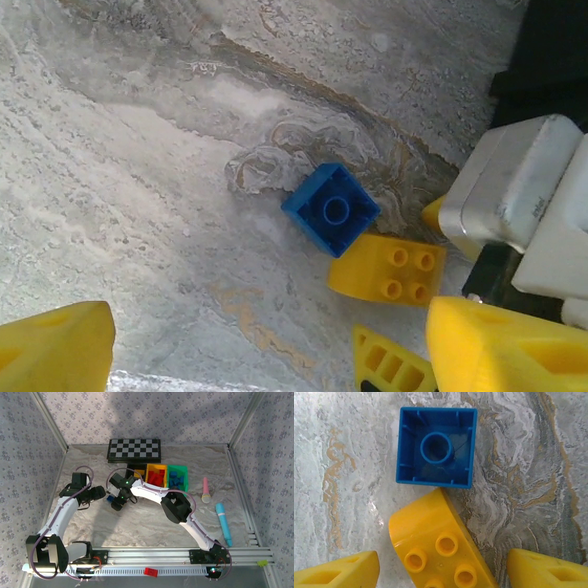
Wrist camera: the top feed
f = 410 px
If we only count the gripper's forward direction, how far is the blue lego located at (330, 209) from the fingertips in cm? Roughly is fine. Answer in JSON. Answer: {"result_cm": 10}
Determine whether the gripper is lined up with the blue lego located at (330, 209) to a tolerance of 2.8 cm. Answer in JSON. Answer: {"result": false}
